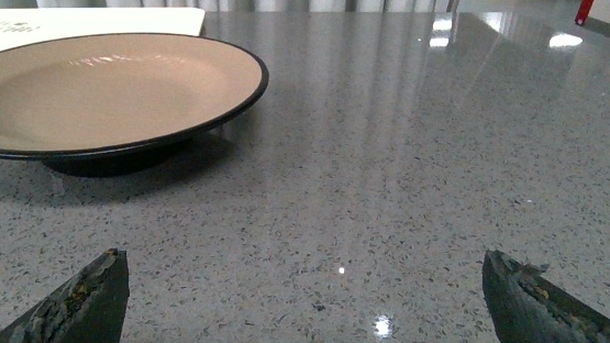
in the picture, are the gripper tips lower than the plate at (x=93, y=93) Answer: Yes
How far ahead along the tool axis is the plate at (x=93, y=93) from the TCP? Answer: Approx. 255 mm
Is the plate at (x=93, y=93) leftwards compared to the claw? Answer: Yes
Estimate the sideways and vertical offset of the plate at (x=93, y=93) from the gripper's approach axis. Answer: 141 mm to the left, then 56 mm down
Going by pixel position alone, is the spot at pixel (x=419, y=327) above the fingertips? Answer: No
